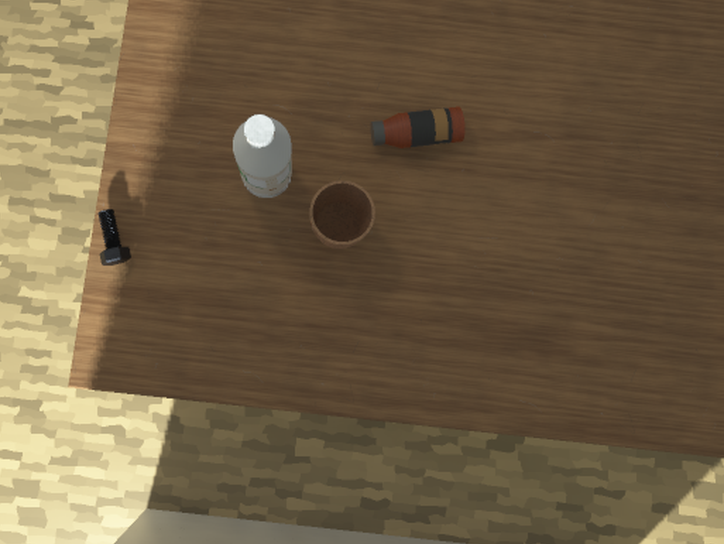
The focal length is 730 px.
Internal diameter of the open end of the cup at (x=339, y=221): 0.066 m
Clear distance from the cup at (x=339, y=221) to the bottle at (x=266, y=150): 0.041 m
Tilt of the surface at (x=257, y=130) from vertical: 90°
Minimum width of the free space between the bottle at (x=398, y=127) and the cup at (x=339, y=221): 0.071 m
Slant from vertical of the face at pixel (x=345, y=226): 90°
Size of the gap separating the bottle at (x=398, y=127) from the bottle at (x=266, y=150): 0.103 m
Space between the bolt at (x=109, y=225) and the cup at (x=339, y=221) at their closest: 0.219 m
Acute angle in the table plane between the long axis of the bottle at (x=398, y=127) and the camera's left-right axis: 7°
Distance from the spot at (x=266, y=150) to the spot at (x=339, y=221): 0.182 m
